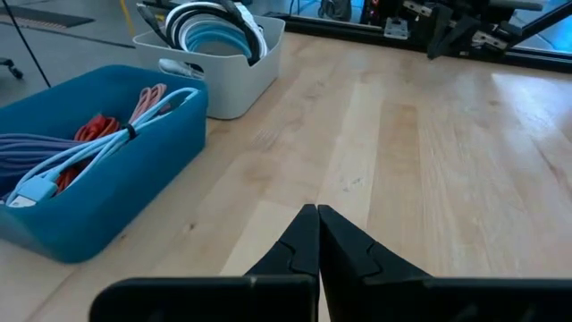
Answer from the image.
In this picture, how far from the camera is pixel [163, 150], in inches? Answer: ~10 inches
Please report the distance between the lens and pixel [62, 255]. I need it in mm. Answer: ~192 millimetres
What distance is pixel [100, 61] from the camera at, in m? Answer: ~2.60 metres
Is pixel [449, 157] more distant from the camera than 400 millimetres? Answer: no
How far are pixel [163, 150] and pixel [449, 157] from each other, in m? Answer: ~0.30 metres
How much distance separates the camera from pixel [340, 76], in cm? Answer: ~49 centimetres
